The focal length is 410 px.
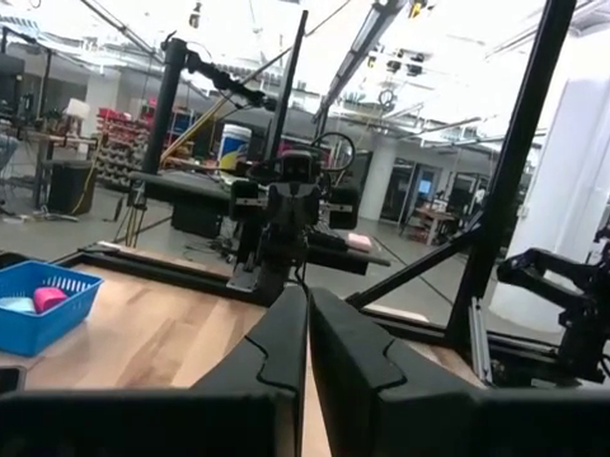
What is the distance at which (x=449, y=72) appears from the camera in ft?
14.053

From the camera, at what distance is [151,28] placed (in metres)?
4.073

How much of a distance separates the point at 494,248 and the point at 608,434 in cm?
77.9

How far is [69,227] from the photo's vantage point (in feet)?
9.973

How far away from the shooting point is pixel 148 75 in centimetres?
412.1

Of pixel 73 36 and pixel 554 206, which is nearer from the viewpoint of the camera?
pixel 554 206

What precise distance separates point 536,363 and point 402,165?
12.638 feet

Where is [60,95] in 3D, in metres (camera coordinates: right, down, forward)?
(-2.618, -1.423, 4.182)

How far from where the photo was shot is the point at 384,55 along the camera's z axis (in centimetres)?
428.7

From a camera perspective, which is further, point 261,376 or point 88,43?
point 88,43

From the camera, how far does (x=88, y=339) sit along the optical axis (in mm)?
506

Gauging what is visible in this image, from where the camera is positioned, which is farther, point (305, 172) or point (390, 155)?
point (390, 155)

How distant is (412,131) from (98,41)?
11.103 feet

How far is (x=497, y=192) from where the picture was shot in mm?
734

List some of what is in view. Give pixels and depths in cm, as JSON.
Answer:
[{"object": "blue bin", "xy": [0, 333], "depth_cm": 43.9}]

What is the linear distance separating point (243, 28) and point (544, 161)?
2987 mm

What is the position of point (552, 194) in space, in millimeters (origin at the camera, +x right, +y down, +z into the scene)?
(1935, -264, 3398)

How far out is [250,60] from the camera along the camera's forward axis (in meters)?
4.163
